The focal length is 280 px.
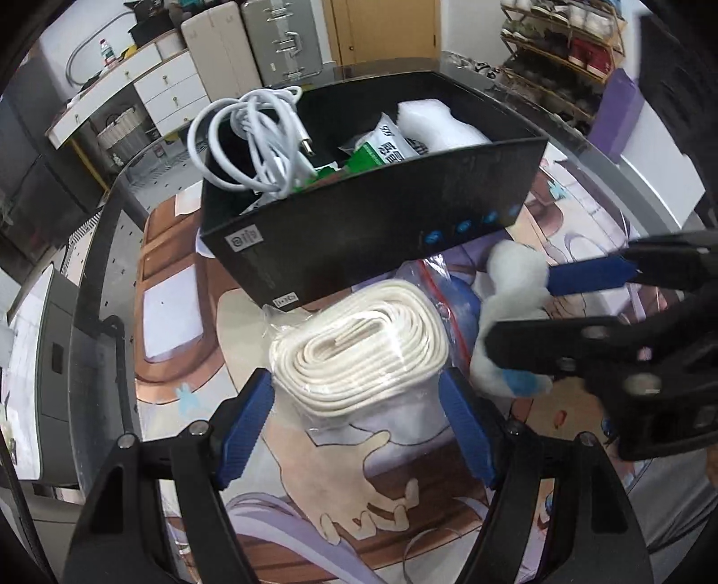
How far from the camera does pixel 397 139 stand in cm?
15.6

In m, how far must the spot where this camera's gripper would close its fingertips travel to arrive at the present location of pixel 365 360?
0.01

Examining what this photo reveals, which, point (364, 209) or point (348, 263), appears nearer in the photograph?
point (364, 209)

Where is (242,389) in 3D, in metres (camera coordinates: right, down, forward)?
(-0.044, 0.035, 0.096)

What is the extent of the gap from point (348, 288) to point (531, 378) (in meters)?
0.11

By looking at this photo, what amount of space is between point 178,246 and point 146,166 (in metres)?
1.74

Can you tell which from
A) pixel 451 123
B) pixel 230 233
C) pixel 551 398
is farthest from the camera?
pixel 451 123

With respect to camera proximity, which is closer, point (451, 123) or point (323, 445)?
point (323, 445)

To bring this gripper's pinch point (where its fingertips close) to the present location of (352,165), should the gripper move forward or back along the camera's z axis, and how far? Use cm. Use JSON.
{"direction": "forward", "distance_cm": 3.5}

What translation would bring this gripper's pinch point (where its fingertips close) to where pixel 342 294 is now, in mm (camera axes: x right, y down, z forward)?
(-8, -37, 25)

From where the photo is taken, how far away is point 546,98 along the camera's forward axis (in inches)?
37.98

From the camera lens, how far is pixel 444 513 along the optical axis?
3.79 inches

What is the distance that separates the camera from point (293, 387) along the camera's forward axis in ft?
0.38

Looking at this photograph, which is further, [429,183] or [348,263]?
[348,263]

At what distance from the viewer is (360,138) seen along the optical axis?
0.618 ft

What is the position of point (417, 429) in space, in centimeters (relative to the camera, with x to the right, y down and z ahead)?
(2.8, 6.2, 11.8)

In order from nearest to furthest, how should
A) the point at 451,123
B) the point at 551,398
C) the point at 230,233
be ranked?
the point at 230,233 < the point at 551,398 < the point at 451,123

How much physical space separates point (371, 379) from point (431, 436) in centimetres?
4.1

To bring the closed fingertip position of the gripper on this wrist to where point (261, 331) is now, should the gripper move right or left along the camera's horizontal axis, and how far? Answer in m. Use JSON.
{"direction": "left", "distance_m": 0.054}

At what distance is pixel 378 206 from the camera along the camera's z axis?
0.11 m

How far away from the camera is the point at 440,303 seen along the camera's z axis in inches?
5.74

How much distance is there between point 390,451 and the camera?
4.52 inches

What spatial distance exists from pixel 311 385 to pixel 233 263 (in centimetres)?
6.2

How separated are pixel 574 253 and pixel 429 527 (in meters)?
0.20

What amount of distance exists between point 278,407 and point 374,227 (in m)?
0.10

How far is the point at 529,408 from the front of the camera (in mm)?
114

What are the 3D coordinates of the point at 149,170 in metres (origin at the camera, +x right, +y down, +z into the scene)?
(-1.286, -0.789, 1.203)
